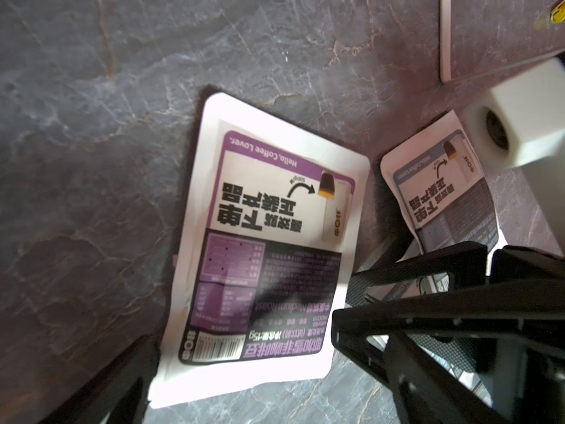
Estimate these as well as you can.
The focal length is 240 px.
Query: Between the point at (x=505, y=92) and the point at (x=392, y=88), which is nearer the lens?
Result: The point at (x=505, y=92).
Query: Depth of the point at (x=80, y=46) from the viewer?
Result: Approximately 76 mm.
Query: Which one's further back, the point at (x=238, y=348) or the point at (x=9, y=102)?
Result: The point at (x=238, y=348).
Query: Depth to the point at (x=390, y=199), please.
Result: Approximately 174 mm.
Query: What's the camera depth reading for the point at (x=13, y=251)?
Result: Approximately 74 mm.
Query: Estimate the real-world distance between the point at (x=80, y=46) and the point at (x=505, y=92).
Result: Approximately 152 mm.
